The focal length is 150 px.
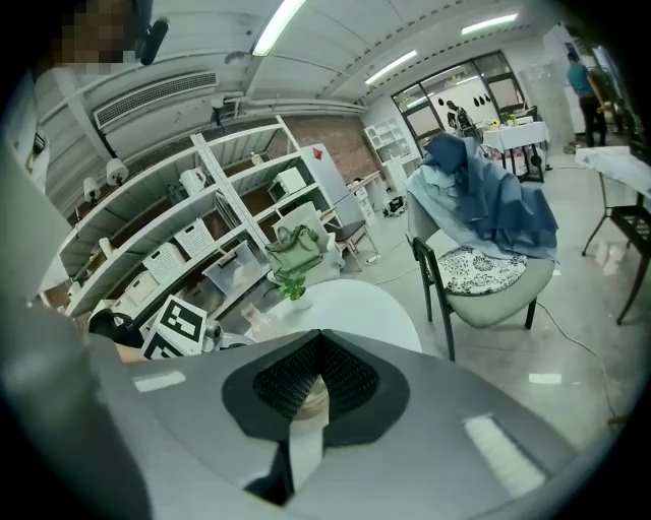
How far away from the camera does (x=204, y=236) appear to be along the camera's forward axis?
3.375 ft

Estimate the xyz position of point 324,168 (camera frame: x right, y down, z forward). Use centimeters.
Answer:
(2.3, -115.5, 186.1)

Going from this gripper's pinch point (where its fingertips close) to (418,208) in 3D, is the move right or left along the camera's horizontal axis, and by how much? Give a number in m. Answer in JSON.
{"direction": "right", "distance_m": 0.392}

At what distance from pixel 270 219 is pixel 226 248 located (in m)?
0.667

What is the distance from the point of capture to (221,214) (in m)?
1.596

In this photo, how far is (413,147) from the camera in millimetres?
3219

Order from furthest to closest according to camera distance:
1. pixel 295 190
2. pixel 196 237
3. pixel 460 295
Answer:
pixel 295 190 → pixel 196 237 → pixel 460 295

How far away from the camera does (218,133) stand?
5.085ft

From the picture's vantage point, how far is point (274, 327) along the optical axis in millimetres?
330

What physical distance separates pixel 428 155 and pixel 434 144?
0.365 ft

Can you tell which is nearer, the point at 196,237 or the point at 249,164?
the point at 196,237

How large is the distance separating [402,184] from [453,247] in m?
3.053

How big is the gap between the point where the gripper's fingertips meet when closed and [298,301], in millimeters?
285

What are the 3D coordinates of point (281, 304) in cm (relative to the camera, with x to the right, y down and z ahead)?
(-13.7, 15.7, 48.1)

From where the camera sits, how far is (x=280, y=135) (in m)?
2.153

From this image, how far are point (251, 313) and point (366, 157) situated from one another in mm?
4464

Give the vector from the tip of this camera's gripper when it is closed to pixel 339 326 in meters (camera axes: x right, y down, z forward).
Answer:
(0.039, 0.088, 0.185)

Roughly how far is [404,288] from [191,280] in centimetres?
198.8

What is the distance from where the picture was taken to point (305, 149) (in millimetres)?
1686

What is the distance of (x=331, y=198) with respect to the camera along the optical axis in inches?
75.11

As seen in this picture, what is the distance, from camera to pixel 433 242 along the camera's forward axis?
1313 mm

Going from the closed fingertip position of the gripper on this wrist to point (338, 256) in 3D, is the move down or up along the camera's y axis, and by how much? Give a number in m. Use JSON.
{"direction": "up", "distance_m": 0.050}

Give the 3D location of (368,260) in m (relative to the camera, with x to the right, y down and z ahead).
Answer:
(0.486, 0.048, 1.611)

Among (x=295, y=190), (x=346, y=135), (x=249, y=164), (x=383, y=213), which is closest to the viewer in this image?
(x=295, y=190)

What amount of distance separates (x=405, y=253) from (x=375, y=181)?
198.8 cm

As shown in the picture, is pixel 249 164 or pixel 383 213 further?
pixel 383 213

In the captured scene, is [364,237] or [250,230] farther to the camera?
[364,237]
